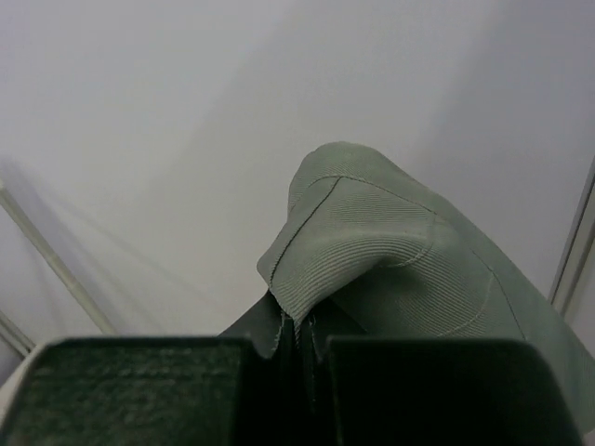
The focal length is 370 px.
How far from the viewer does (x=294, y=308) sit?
0.096 metres

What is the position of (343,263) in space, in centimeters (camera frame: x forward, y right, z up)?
(10.3, 1.2, -1.0)

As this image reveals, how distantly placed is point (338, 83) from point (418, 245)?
0.387 metres

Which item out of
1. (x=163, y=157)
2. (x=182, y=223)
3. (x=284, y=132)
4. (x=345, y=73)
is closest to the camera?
(x=345, y=73)

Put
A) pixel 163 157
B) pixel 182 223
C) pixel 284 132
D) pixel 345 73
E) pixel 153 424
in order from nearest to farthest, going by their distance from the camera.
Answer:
pixel 153 424 → pixel 345 73 → pixel 284 132 → pixel 163 157 → pixel 182 223

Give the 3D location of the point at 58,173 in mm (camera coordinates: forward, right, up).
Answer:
(590, -398, 88)

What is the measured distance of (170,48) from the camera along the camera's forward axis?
0.452m

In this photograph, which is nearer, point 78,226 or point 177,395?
point 177,395

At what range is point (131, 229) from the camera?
64.6cm

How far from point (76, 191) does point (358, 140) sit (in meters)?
0.474

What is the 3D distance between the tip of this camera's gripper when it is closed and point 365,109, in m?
0.373

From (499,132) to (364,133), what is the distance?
0.566 feet

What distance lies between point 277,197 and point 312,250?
467 millimetres

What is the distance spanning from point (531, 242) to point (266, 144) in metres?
0.435

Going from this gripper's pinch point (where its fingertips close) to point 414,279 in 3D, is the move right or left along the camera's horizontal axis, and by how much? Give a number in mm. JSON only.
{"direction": "right", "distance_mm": 39}

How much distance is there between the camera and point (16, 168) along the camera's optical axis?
0.594 meters

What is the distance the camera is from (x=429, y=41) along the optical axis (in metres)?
0.413

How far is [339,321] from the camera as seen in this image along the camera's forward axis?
8.9cm

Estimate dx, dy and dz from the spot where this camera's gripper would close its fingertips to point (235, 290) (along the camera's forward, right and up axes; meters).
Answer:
(0.562, -0.126, -0.104)

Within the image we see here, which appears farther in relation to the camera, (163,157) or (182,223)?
(182,223)

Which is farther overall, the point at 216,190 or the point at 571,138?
the point at 216,190

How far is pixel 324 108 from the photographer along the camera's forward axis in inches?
18.68

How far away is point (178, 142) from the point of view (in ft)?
1.740

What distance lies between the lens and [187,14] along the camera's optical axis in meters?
0.426

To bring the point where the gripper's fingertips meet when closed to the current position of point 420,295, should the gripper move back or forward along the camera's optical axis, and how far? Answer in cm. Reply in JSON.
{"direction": "back", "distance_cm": 2.5}

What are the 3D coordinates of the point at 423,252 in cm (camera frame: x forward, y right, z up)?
(11.5, 3.9, -0.8)

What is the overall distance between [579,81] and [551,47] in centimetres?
5.6
